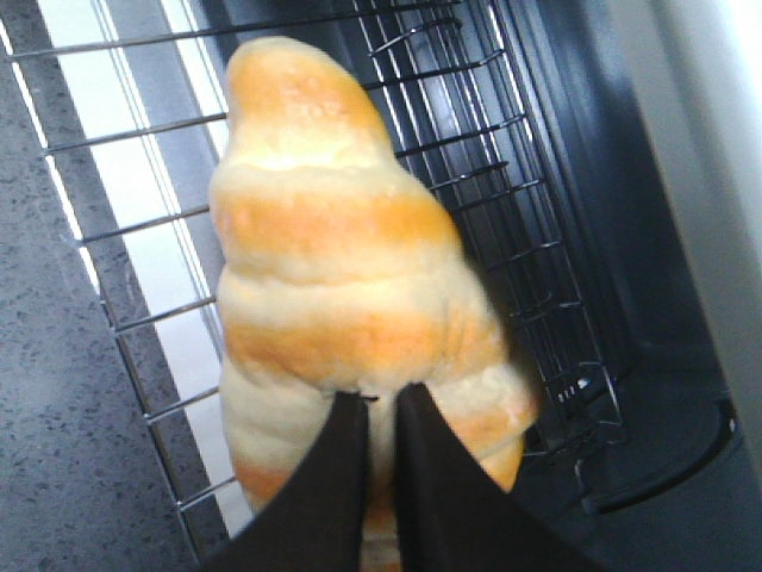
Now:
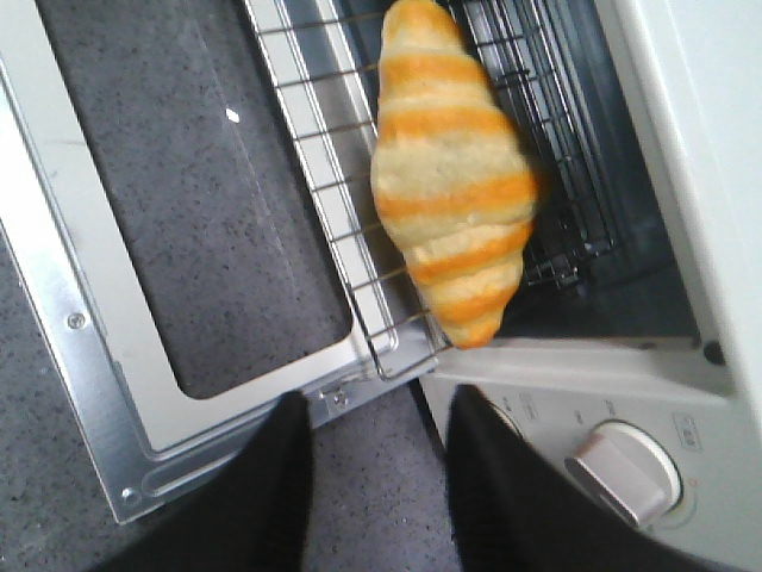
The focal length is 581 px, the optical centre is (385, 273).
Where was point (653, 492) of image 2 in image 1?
out of view
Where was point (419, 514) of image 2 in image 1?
out of view
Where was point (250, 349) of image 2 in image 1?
out of view
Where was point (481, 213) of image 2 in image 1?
hidden
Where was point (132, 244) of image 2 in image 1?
out of view
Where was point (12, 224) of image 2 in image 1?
out of view
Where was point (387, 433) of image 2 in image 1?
out of view
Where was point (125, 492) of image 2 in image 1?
out of view
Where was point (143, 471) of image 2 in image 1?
out of view
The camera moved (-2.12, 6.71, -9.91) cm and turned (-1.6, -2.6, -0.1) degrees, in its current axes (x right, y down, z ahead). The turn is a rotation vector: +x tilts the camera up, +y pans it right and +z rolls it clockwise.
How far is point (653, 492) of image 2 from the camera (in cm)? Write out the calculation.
Match in image 1: out of view, so can't triangulate
Depth by eye ≈ 20.3 cm
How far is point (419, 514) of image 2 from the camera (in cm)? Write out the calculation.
Match in image 1: out of view, so can't triangulate
Depth by eye ≈ 34.9 cm
